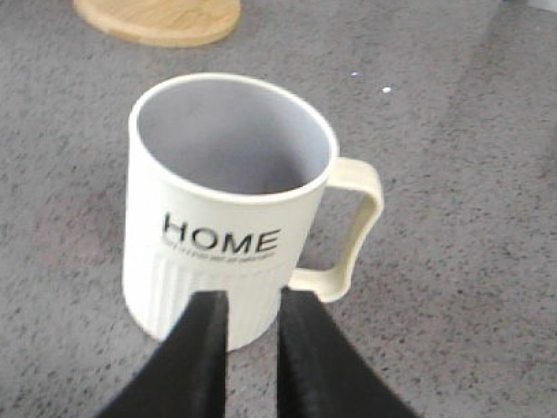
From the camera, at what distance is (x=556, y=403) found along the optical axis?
12.53 inches

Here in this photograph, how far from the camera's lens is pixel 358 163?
11.05 inches

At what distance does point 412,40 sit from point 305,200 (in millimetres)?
366

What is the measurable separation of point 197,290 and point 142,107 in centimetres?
7.6

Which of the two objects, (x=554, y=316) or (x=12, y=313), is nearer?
(x=12, y=313)

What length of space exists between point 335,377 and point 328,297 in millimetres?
233

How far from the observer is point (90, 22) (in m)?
0.483

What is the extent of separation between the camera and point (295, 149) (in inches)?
11.66

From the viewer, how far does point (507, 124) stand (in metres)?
0.495

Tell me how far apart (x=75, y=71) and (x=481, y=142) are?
11.07 inches

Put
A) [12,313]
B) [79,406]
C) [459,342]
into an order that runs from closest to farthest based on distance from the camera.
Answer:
[79,406] < [12,313] < [459,342]

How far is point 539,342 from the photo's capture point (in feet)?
1.126

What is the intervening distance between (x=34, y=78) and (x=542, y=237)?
0.329 meters

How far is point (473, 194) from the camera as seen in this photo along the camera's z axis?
424 millimetres

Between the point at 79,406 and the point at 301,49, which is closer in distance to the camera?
the point at 79,406

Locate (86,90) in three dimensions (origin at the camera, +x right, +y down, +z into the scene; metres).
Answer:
(-0.123, -0.076, 0.424)

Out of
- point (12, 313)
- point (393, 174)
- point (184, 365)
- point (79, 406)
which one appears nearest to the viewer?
point (184, 365)

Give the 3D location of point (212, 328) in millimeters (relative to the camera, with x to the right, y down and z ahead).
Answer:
(-10, 17, 98)

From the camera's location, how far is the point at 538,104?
1.727 feet

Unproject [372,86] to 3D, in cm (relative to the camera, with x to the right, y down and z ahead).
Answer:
(7.0, -9.2, 49.9)

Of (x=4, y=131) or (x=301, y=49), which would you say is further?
(x=301, y=49)

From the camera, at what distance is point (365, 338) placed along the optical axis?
1.060 ft

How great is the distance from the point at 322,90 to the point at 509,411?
25.6 centimetres
